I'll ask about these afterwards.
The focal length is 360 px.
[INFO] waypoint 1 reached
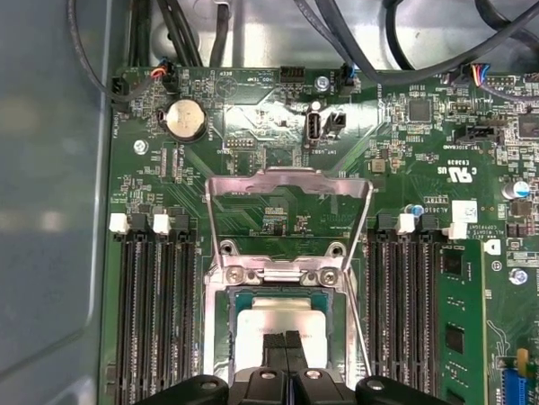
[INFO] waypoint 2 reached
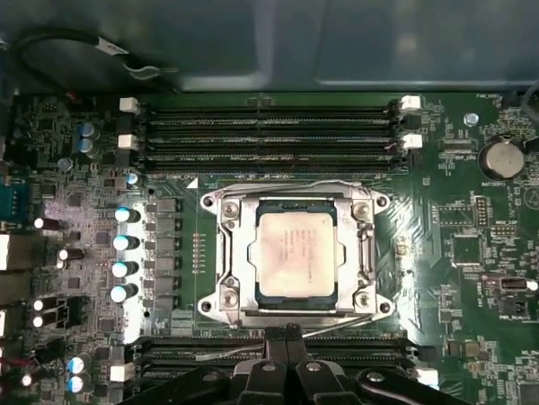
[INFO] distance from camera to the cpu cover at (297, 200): 0.19 m
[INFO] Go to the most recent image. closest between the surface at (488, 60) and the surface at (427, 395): the surface at (427, 395)
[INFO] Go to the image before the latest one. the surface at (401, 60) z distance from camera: 0.20 m
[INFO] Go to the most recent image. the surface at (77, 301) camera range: 0.19 m
